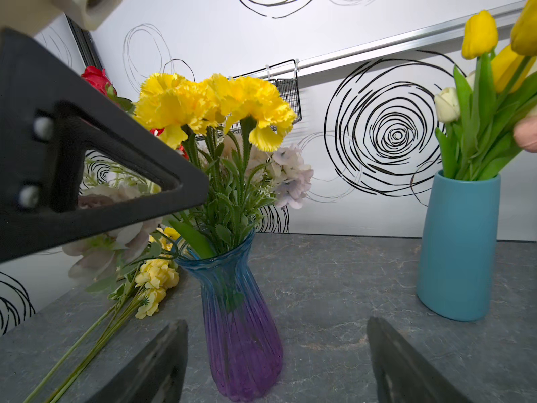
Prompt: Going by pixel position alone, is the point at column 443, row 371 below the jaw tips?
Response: Yes.

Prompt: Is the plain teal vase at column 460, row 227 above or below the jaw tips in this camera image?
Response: In the camera image, the plain teal vase at column 460, row 227 is above the jaw tips.

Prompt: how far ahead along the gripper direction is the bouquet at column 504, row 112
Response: The bouquet at column 504, row 112: 18.3 cm.

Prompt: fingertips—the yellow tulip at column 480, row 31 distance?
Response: Approximately 36.1 cm.

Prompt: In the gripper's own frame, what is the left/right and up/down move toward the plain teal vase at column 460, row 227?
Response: In the gripper's own frame, pointing the fingers straight at the plain teal vase at column 460, row 227 calls for a shift of 25.0 cm to the right and 8.2 cm down.

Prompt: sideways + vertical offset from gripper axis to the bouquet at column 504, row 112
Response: Needs 23.1 cm to the right and 6.0 cm up to point at the bouquet at column 504, row 112.

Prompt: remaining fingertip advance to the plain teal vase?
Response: About 20.1 cm along the axis.

